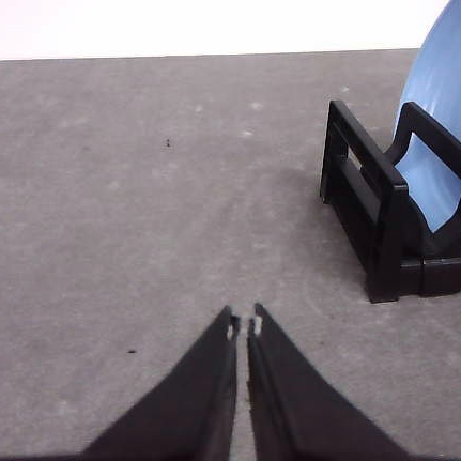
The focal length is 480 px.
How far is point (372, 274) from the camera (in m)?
0.281
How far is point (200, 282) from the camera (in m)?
0.299
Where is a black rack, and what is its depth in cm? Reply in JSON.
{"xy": [408, 258], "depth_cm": 28.2}
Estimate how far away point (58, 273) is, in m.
0.309
